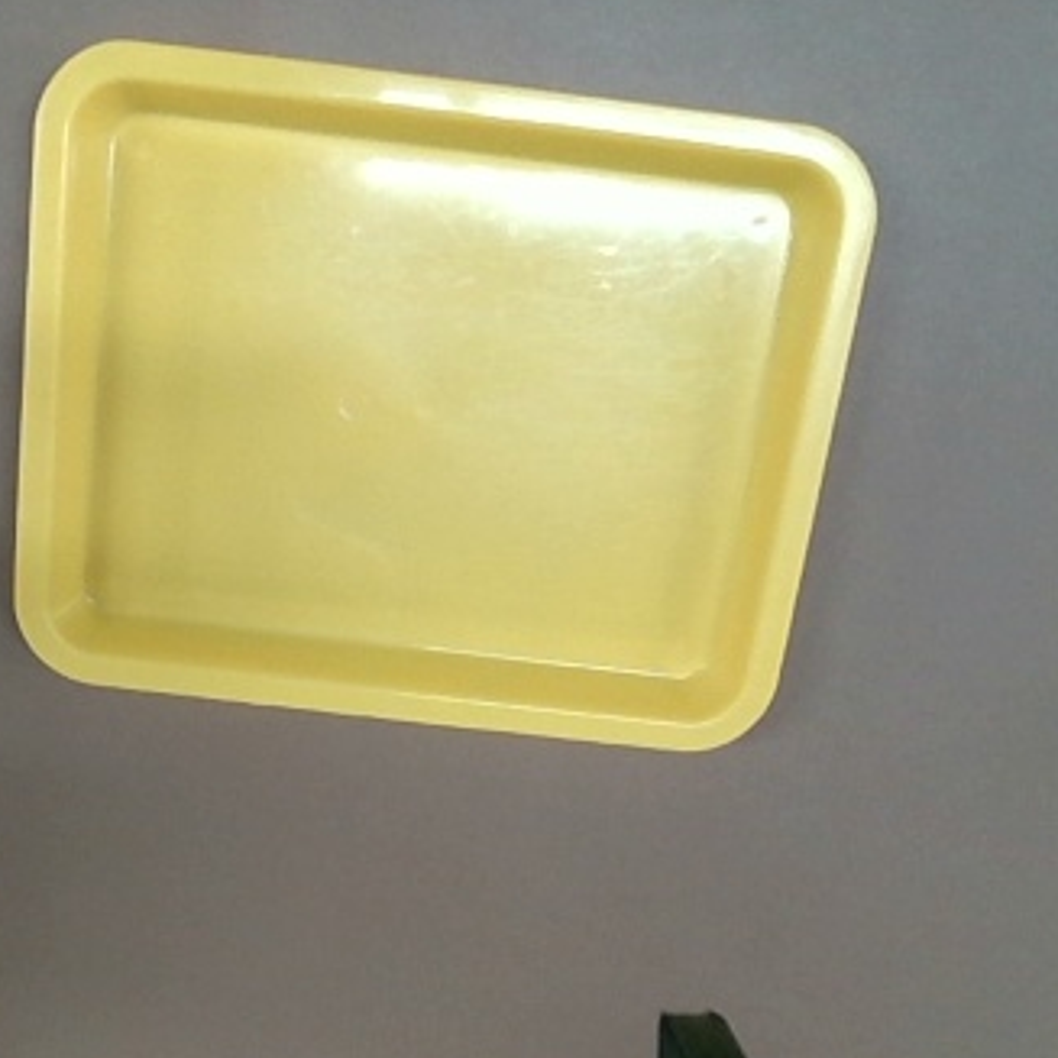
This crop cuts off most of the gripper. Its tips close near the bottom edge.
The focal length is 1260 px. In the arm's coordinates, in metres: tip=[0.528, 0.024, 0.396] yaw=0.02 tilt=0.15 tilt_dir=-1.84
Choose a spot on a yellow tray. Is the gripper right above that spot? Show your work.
Yellow tray: at (435, 389)
Going straight down, the gripper lands at: (378, 482)
Error right in the image ≈ 0.025 m
Error up in the image ≈ 0.041 m
Image right, in the arm's axes = (cos(yaw), sin(yaw)) = (cos(0.02), sin(0.02)) = (1.000, 0.020)
Image up, in the arm's axes = (-sin(yaw), cos(yaw)) = (-0.020, 1.000)
Move = error right × image right + error up × image up = 0.025 × (1.000, 0.020) + 0.041 × (-0.020, 1.000) = (0.024, 0.042) m
New position = tip + move = (0.528, 0.024) + (0.024, 0.042) = (0.552, 0.066) m
Distance to move = √(0.024² + 0.042²) = 0.048 m
Lined up (within 0.02 m)? 0.048 ≥ 0.02, so no
